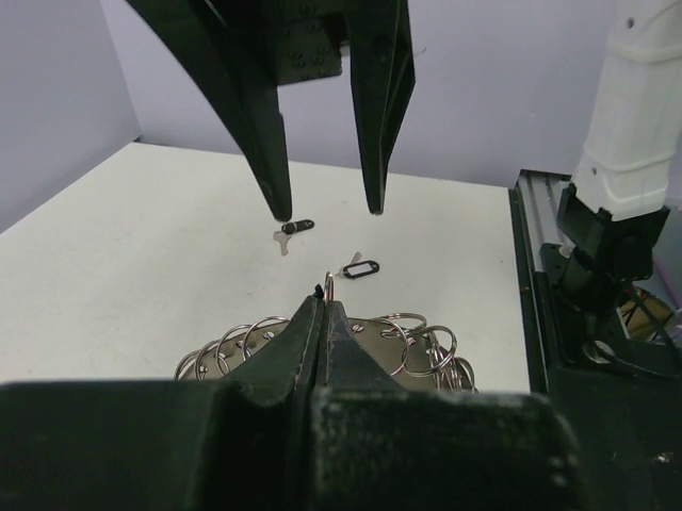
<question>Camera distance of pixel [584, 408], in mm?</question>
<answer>About 387 mm.</answer>
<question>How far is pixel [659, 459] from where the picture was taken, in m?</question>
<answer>About 0.35 m.</answer>
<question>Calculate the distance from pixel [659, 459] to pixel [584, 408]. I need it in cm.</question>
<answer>About 6 cm.</answer>
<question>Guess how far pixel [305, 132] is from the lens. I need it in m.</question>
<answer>About 0.76 m.</answer>
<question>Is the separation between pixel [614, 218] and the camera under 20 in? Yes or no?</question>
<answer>Yes.</answer>
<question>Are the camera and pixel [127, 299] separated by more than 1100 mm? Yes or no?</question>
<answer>No.</answer>
